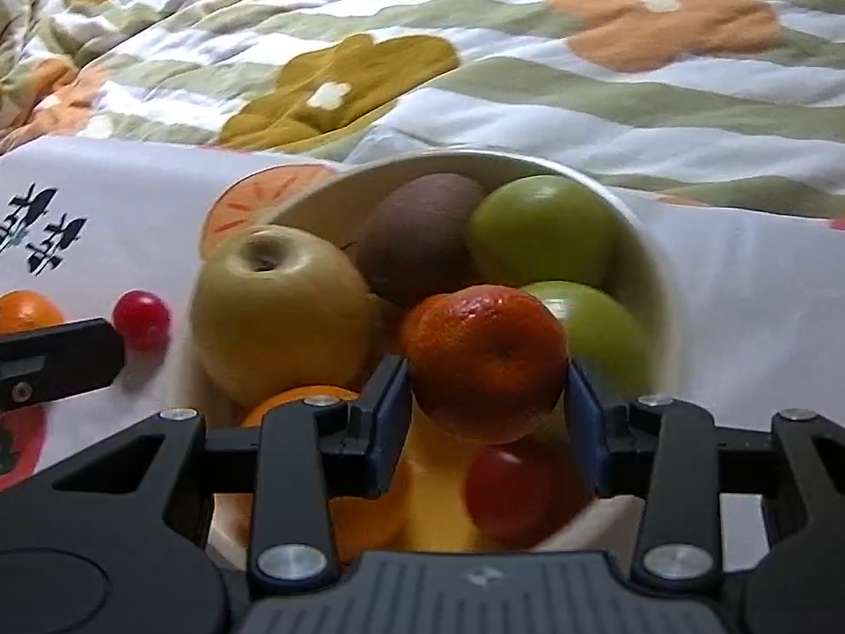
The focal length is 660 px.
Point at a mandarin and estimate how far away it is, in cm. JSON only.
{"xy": [487, 358], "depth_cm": 13.1}
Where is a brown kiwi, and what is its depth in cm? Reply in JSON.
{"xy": [421, 235], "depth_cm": 26.1}
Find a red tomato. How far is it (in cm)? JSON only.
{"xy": [518, 490], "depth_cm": 19.1}
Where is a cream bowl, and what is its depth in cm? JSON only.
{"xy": [641, 239], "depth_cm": 24.3}
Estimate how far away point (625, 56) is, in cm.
69.9
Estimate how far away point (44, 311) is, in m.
0.288
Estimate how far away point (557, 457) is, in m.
0.196
